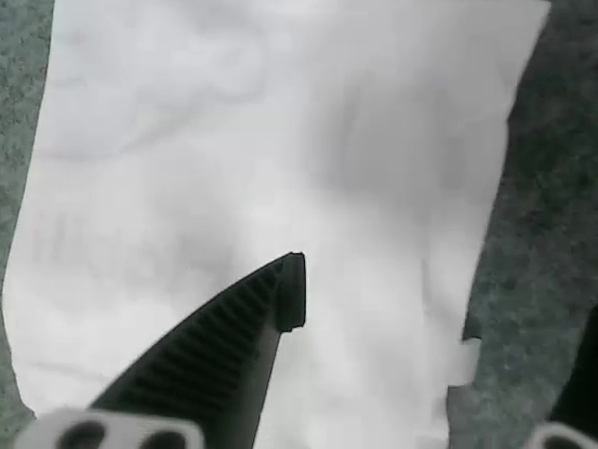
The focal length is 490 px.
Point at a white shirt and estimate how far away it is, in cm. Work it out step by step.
Location: (262, 158)
Endpoints: (31, 157), (483, 239)
Span in the image = √((483 - 31)² + (239 - 157)²) = 459 px
True span ≈ 17.5 cm
Distance from the camera = focal length × true span / span in the image = 490 × 17.5 / 459 = 18.7 cm
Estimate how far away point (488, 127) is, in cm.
15.4
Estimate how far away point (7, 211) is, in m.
0.202
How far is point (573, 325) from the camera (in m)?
0.153
